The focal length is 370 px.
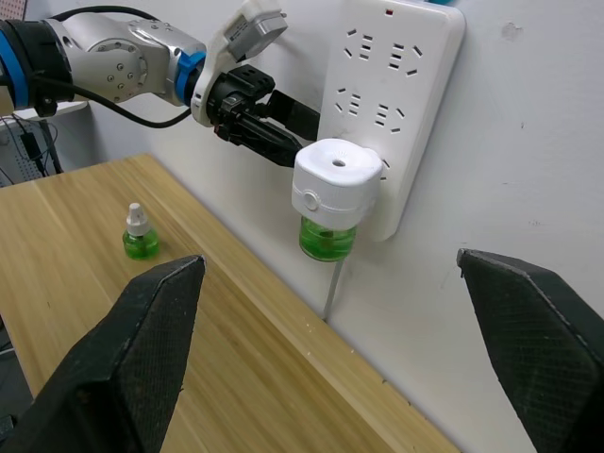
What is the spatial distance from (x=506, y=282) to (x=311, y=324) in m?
0.391

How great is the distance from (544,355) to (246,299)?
0.432 m

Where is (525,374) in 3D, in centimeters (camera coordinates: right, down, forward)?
(4.5, 3.0, 7.4)

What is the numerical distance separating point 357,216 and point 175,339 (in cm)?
18.1

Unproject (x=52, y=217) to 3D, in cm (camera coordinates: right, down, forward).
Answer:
(-38.2, -1.1, 55.5)

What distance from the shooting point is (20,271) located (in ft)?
1.529

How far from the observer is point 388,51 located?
22.8 cm

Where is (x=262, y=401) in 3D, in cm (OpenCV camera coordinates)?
(-4.1, 18.4, 38.2)

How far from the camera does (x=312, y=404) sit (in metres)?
0.385

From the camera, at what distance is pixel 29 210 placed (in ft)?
1.840

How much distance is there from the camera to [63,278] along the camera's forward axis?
1.536ft

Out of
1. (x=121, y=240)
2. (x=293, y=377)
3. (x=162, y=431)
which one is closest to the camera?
(x=162, y=431)

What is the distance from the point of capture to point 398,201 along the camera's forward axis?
0.901 feet

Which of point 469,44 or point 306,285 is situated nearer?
point 469,44

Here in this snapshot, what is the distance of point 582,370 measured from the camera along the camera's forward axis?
60 millimetres

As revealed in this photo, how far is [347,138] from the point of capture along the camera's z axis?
10.93 inches

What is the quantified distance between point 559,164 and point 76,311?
1.639 ft

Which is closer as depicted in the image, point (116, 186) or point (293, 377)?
point (293, 377)

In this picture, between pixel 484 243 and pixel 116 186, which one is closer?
pixel 484 243

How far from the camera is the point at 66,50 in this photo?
26.2cm

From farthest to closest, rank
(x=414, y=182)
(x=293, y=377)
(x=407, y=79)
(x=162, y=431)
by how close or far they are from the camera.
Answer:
(x=293, y=377) → (x=414, y=182) → (x=407, y=79) → (x=162, y=431)

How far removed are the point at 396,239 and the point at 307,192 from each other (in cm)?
14.1

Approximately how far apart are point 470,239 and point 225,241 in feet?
1.205
